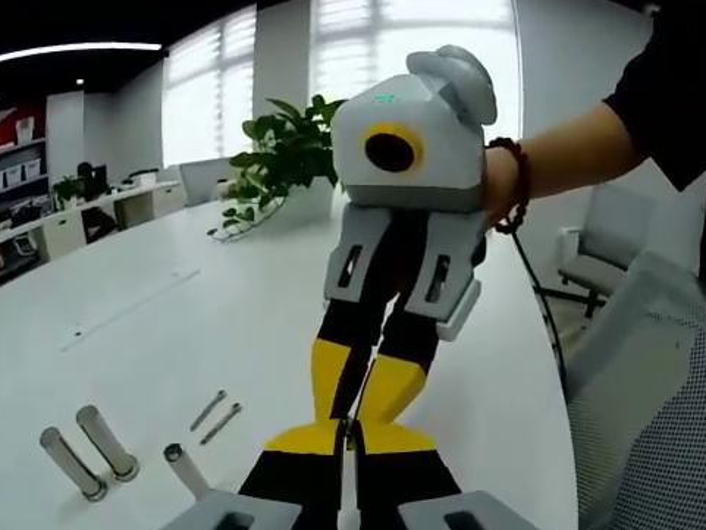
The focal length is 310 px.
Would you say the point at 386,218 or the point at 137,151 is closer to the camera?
the point at 386,218

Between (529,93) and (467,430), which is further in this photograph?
(529,93)

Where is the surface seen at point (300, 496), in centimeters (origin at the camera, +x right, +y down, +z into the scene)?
(-1.2, 5.6, 5.9)

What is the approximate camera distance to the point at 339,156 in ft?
0.485

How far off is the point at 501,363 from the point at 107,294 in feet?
2.007

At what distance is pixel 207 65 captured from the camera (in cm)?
301.3

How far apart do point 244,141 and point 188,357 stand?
3314 mm

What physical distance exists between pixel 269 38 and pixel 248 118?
36.37 inches

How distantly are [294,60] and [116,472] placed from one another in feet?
10.318

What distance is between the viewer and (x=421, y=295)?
0.141 meters

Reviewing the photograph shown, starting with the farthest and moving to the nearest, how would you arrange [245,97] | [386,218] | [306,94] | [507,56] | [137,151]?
[137,151] > [245,97] > [306,94] > [507,56] > [386,218]

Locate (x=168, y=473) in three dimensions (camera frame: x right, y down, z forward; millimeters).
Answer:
(-136, 153, 161)

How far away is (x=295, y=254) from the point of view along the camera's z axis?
0.612 m

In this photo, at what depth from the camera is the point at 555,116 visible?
1.823 m

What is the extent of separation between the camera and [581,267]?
4.643 feet

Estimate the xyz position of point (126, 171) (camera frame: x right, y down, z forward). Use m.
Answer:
(-3.921, -1.725, 4.210)

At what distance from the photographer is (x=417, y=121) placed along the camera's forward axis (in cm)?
11.7

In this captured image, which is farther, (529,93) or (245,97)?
(245,97)

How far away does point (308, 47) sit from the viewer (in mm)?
2356

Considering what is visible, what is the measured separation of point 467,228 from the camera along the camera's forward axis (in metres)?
0.150

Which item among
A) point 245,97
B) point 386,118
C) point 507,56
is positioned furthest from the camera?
point 245,97

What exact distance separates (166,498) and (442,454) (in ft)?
0.679

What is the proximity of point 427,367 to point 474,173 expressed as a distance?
0.296 ft
